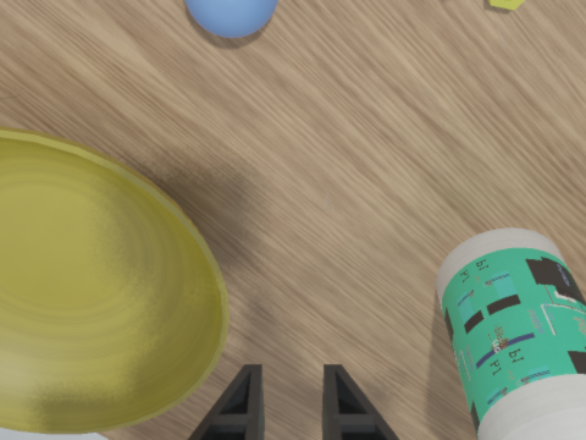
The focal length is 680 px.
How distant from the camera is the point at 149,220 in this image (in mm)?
309

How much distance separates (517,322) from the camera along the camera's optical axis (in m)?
0.28

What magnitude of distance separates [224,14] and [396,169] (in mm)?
114

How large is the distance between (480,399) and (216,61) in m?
0.17

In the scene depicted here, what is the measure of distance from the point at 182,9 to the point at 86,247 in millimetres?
127

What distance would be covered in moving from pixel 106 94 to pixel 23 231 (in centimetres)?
8.4

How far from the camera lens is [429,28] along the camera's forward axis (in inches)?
10.52

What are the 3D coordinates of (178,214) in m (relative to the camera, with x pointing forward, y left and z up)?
(0.263, 0.044, 0.002)

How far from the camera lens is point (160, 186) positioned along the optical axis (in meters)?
0.31

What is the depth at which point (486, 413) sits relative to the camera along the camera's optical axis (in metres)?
0.27

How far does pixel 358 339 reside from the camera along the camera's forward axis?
37.0 centimetres

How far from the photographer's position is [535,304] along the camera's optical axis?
0.28 m

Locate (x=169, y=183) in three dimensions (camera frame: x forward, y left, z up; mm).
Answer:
(308, 56, 16)

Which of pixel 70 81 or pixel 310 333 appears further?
pixel 310 333

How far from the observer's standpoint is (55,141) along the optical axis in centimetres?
24.3

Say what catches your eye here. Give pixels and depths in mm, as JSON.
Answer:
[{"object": "bowl", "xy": [44, 284], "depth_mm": 337}, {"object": "bottle", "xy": [531, 345], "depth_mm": 268}]

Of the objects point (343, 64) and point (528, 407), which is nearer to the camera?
point (528, 407)

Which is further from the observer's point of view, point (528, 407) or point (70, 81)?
point (70, 81)
